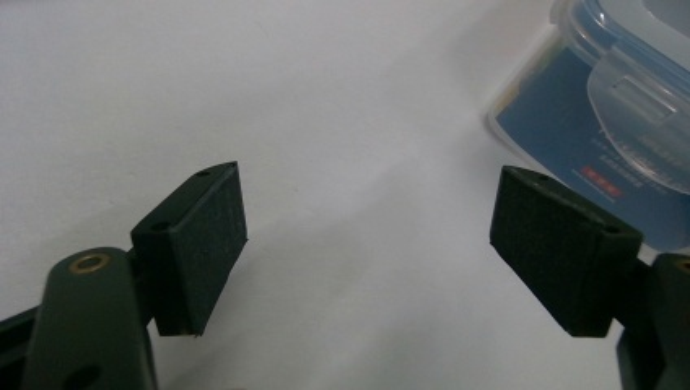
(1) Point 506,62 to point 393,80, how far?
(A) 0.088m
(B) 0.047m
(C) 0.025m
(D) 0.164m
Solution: (A) 0.088m
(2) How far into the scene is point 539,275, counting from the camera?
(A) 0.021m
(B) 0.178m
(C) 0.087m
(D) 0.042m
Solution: (C) 0.087m
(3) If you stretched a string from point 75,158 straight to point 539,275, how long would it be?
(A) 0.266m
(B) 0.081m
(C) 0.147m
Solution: (C) 0.147m
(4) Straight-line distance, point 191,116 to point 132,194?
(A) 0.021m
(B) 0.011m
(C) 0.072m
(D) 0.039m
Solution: (D) 0.039m
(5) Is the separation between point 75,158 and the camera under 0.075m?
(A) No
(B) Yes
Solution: (A) No
